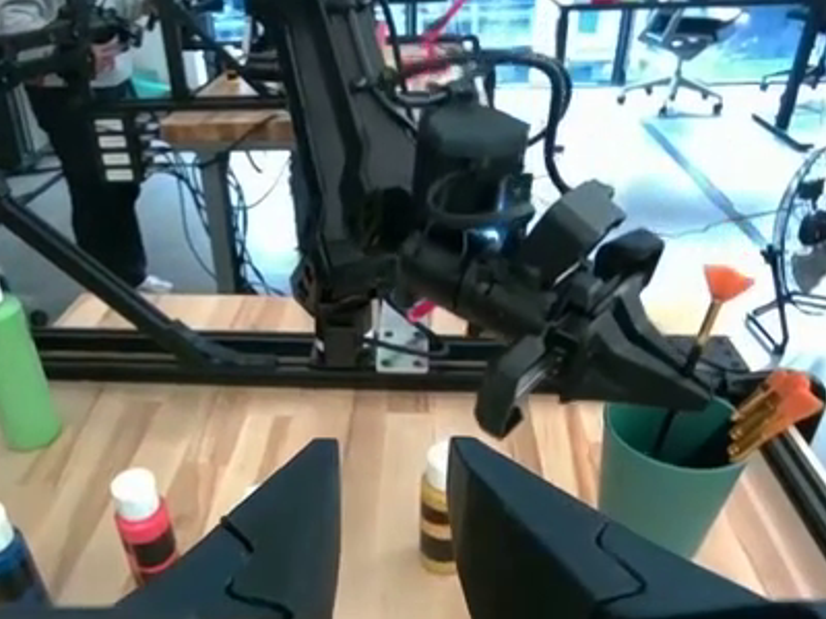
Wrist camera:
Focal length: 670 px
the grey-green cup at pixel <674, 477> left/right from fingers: right 18.2 cm
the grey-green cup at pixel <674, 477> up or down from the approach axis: down
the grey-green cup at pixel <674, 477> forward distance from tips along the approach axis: 24.4 cm
